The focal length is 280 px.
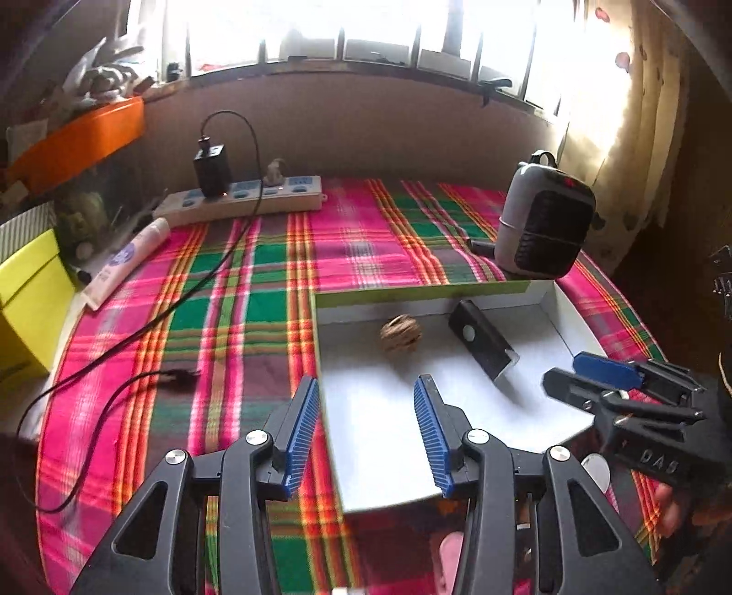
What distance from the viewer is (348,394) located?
185 millimetres

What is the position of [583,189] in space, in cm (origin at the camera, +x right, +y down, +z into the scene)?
(23.8, -13.3, 22.0)

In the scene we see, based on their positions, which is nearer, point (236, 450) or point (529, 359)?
point (236, 450)

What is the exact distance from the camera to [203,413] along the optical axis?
163mm

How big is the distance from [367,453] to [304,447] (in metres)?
0.085

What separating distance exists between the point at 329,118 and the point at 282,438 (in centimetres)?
50.8

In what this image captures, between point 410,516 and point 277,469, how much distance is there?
4.34 inches

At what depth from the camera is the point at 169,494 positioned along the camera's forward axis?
0.047 metres

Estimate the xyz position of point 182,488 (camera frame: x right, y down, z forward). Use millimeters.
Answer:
(-47, 46, 50)

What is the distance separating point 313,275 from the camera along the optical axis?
0.874 ft

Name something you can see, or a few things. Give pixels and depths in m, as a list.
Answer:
- walnut (400, 333): 0.196 m

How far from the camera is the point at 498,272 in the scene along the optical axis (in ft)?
0.976

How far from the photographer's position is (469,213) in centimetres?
41.0

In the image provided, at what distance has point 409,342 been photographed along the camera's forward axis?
0.653 feet

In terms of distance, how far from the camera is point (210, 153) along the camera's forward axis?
0.288 m

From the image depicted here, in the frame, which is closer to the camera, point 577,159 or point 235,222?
point 235,222

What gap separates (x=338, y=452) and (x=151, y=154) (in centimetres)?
56.6

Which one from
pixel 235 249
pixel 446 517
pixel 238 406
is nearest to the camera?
pixel 446 517
